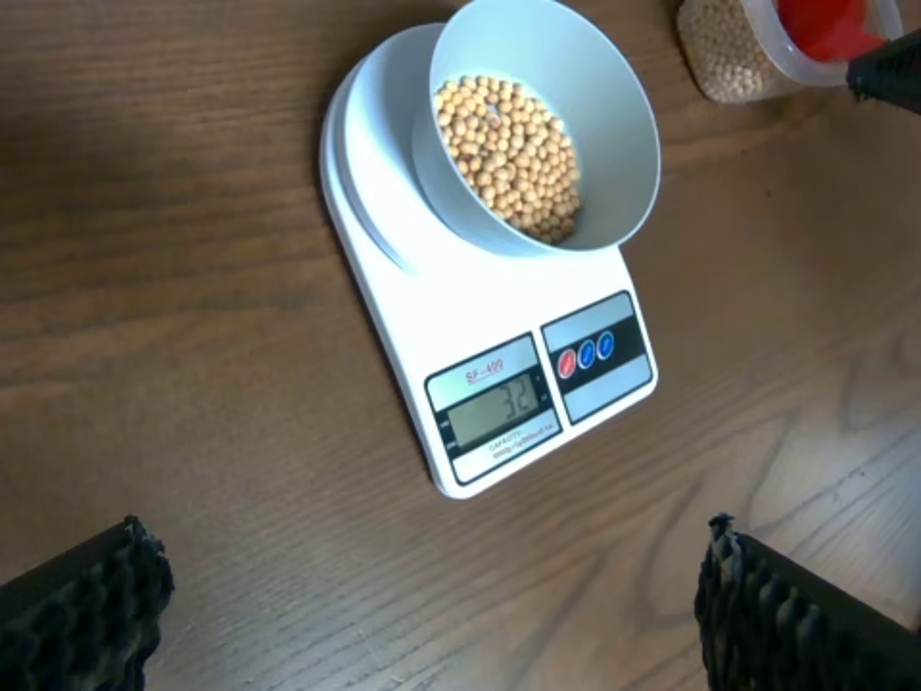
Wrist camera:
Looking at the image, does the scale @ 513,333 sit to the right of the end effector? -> yes
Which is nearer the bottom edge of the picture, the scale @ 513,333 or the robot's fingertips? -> the robot's fingertips
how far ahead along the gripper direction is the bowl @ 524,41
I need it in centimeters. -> approx. 26 centimeters
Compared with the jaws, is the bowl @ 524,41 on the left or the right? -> right
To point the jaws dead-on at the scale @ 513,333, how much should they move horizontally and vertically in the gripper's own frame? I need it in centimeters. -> 4 centimeters right, then 6 centimeters down
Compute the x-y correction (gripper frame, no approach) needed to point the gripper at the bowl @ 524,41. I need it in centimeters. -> 4 centimeters right, then 7 centimeters up
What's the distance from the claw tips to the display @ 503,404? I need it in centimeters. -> approx. 22 centimeters
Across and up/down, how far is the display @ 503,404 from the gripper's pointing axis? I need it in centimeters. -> 3 centimeters right, then 9 centimeters down
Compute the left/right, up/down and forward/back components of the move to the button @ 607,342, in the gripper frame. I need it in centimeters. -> 9 centimeters right, then 8 centimeters down, then 24 centimeters forward
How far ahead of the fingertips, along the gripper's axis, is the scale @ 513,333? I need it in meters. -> approx. 0.21 meters
